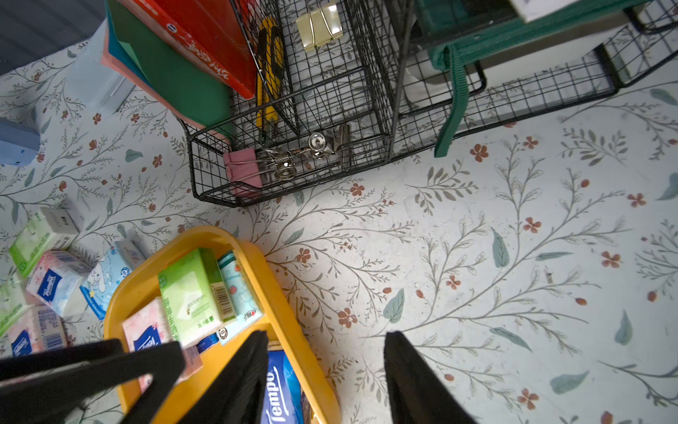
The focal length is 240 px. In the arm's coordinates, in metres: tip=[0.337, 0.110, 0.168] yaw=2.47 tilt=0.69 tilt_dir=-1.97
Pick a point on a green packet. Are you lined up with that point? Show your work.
Green packet: pixel (196, 299)
Where the gripper would land if lowered straight down: (364, 291)
Error right in the image ~ -0.151 m
Error up in the image ~ -0.005 m
Image right, in the arm's axes = (cos(yaw), sin(yaw)) = (cos(2.47), sin(2.47)) = (-0.783, 0.622)
Image up, in the arm's axes = (-sin(yaw), cos(yaw)) = (-0.622, -0.783)
Move = error right * image right + error up * image up = -0.151 * (-0.783, 0.622) + (-0.005) * (-0.622, -0.783) = (0.121, -0.090) m
Target = tip + move = (0.337, 0.110) + (0.121, -0.090) = (0.458, 0.020) m
Distance to move = sqrt(0.121**2 + (-0.090)**2) = 0.151 m
Lined up (within 0.02 m)? 0.151 >= 0.02, so no
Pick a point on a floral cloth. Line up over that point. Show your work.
Floral cloth: pixel (540, 217)
Where the gripper would land if lowered straight down: (364, 291)
Error right in the image ~ 0.171 m
Error up in the image ~ 0.071 m
Image right, in the arm's axes = (cos(yaw), sin(yaw)) = (cos(2.47), sin(2.47)) = (-0.783, 0.622)
Image up, in the arm's axes = (-sin(yaw), cos(yaw)) = (-0.622, -0.783)
Move = error right * image right + error up * image up = 0.171 * (-0.783, 0.622) + 0.071 * (-0.622, -0.783) = (-0.178, 0.051) m
Target = tip + move = (0.337, 0.110) + (-0.178, 0.051) = (0.159, 0.161) m
Distance to move = sqrt((-0.178)**2 + 0.051**2) = 0.185 m
Lined up before moving (within 0.02 m)? 0.185 >= 0.02, so no
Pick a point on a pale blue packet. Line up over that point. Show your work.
Pale blue packet: pixel (123, 258)
Where the gripper would land if lowered straight down: (364, 291)
Error right in the image ~ -0.294 m
Error up in the image ~ 0.029 m
Image right, in the arm's axes = (cos(yaw), sin(yaw)) = (cos(2.47), sin(2.47)) = (-0.783, 0.622)
Image up, in the arm's axes = (-sin(yaw), cos(yaw)) = (-0.622, -0.783)
Move = error right * image right + error up * image up = -0.294 * (-0.783, 0.622) + 0.029 * (-0.622, -0.783) = (0.212, -0.206) m
Target = tip + move = (0.337, 0.110) + (0.212, -0.206) = (0.549, -0.096) m
Distance to move = sqrt(0.212**2 + (-0.206)**2) = 0.296 m
Lined up before moving (within 0.02 m)? 0.296 >= 0.02, so no
